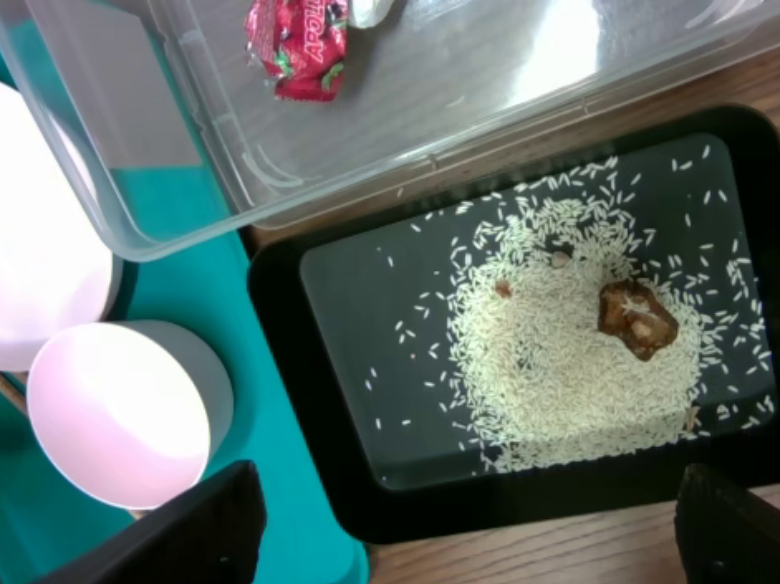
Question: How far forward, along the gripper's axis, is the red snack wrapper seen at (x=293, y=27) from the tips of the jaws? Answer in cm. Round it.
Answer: About 20 cm.

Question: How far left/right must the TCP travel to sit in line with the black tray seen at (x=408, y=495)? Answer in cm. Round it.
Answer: I'd say 4 cm to the left.

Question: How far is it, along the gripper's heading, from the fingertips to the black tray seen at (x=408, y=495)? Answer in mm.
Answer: About 189 mm.

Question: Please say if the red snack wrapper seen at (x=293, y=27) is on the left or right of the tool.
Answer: Easy: left.

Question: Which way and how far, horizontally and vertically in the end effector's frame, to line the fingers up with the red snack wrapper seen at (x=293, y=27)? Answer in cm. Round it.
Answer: Shift 8 cm to the left and 8 cm up.

